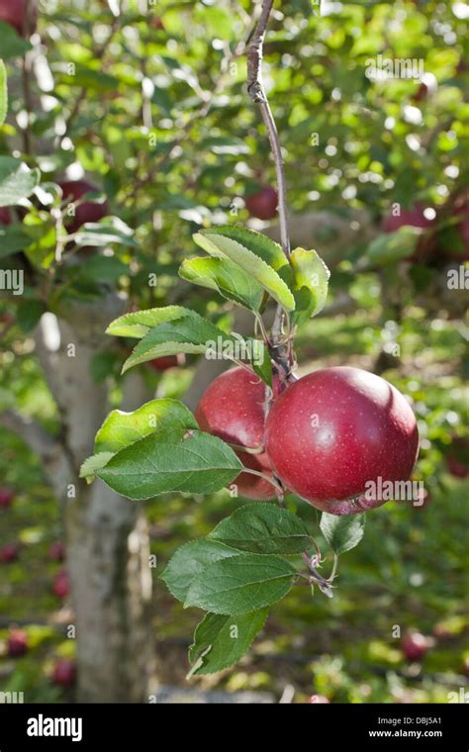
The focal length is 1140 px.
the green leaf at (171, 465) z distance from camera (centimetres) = 57.0
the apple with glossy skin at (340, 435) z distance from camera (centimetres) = 56.8
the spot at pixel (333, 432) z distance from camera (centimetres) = 56.7
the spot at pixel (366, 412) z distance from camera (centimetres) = 56.6
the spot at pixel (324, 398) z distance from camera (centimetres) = 56.2
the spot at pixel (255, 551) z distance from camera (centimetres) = 56.9
